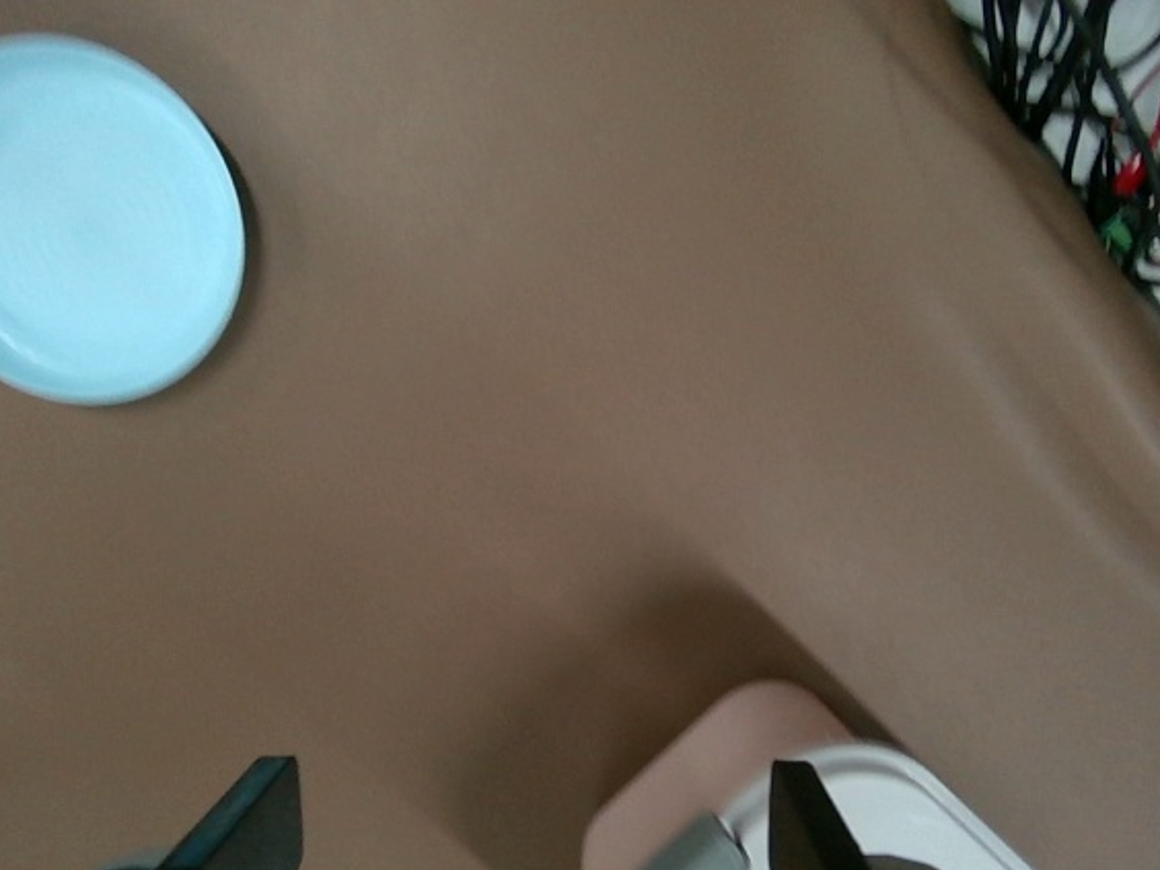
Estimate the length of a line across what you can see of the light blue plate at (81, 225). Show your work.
True size ≈ 18.8 cm
Opposite edges: (82, 42), (82, 402)
Size in pixels = 402 − 42 = 360 px
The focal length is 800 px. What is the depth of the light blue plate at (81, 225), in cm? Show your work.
Distance from the camera = focal length × true size / size in pixels = 800 × 18.8 / 360 = 41.8 cm
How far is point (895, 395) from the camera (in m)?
0.492
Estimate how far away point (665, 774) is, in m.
0.483
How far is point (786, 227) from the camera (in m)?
0.467
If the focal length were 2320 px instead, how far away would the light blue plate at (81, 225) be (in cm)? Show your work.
Distance from the camera = focal length × true size / size in pixels = 2320 × 18.8 / 360 = 121.2 cm
